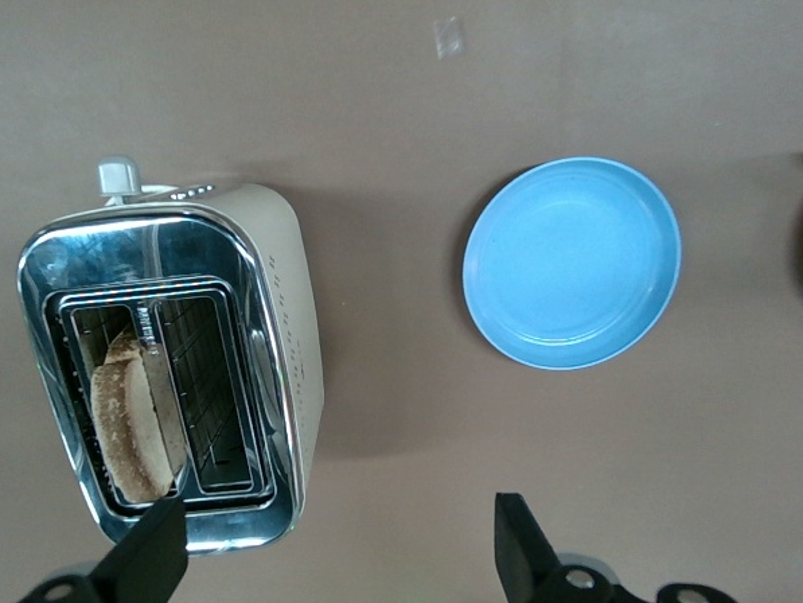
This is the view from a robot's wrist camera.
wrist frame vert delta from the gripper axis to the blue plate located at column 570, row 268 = up 0.070 m
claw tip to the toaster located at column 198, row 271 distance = 0.189 m
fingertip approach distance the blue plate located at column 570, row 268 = 0.330 m
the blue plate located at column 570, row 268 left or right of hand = right
